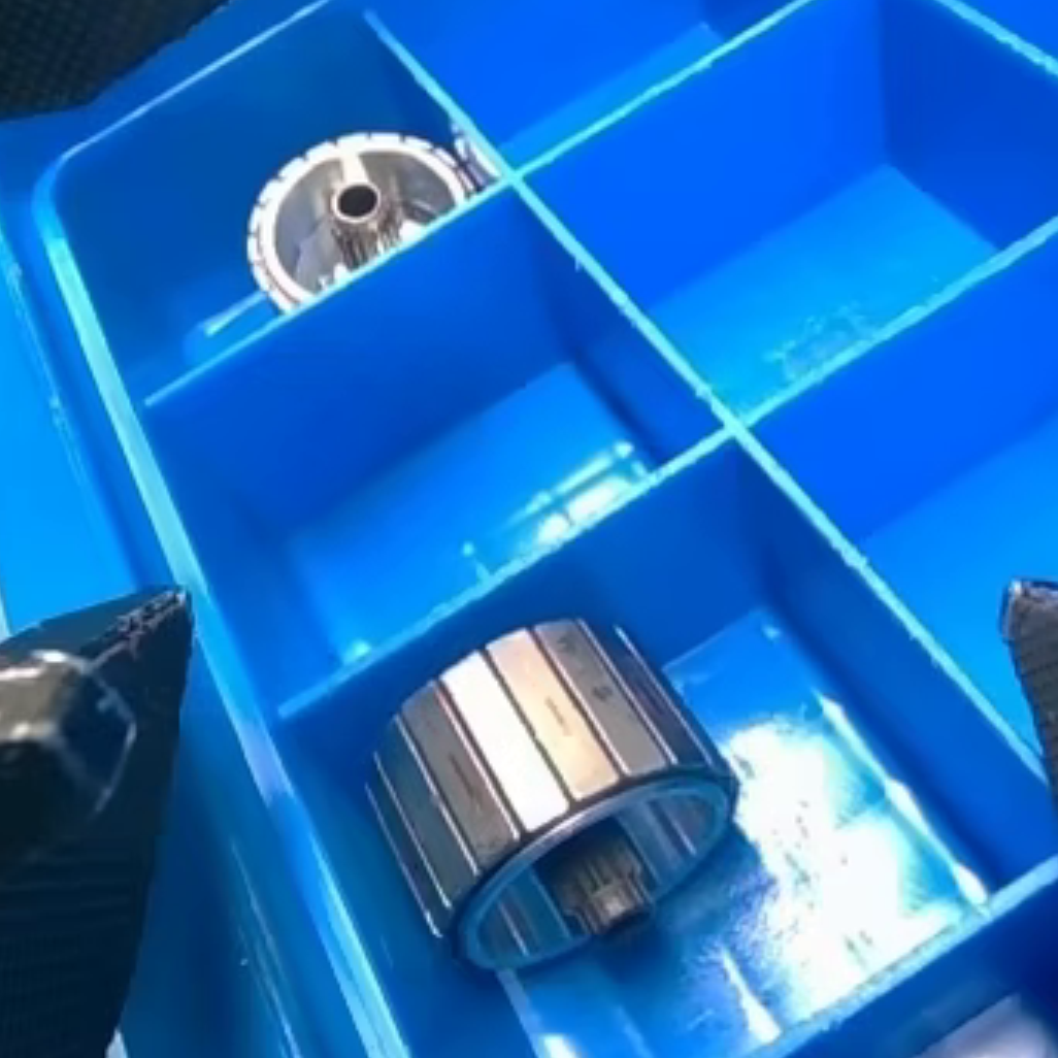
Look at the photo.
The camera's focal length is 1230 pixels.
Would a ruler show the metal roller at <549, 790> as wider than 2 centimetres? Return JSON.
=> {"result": true}
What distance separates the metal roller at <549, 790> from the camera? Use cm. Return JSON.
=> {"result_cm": 11.4}
